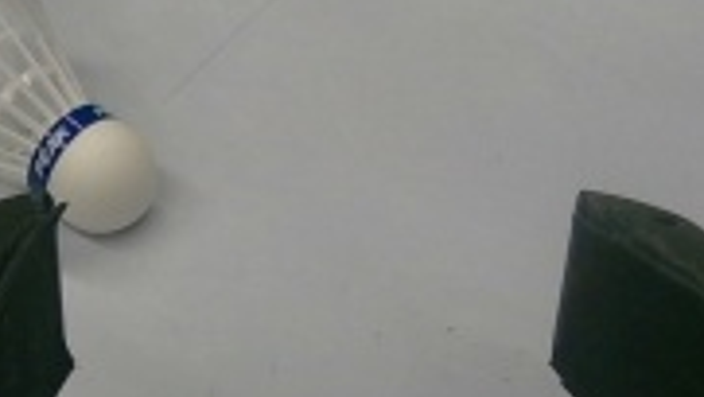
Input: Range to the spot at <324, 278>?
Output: 18.0 centimeters
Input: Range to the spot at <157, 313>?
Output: 17.3 centimeters
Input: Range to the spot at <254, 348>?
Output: 16.6 centimeters
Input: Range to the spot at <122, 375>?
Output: 16.1 centimeters
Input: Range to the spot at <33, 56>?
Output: 18.5 centimeters
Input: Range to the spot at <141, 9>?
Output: 26.5 centimeters
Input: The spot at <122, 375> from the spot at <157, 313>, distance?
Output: 1.6 centimeters
